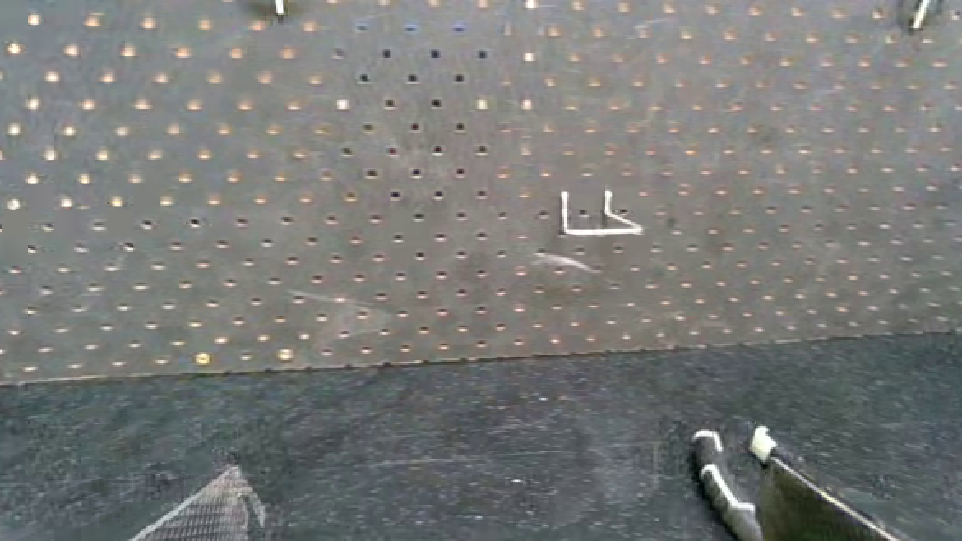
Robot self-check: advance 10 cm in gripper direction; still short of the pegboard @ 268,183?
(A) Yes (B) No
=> (A) Yes
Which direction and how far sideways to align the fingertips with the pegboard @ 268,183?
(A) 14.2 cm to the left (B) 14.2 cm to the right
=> (A) 14.2 cm to the left
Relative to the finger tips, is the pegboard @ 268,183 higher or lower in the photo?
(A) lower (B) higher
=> (B) higher
